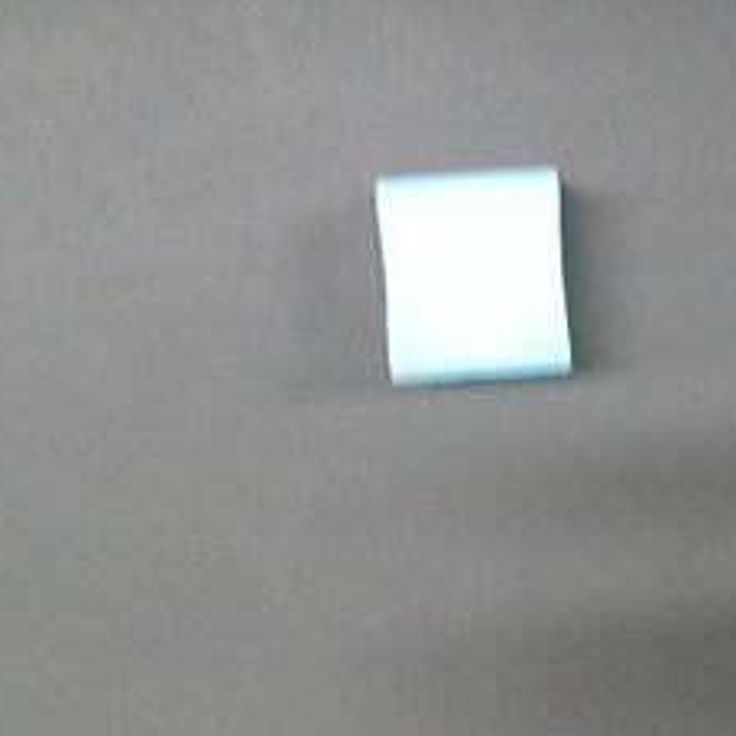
What is the depth value of the light blue block (cm)?
=> 39.5
To pick up the light blue block, how wide is it across (cm)?
=> 5.6
